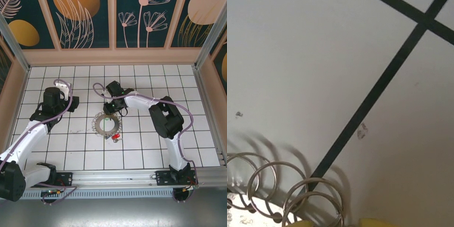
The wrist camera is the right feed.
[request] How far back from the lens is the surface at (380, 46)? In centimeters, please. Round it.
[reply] 11 centimeters
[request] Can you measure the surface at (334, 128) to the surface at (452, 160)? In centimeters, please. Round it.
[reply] 4 centimeters
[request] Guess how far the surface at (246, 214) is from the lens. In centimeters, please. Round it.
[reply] 12 centimeters
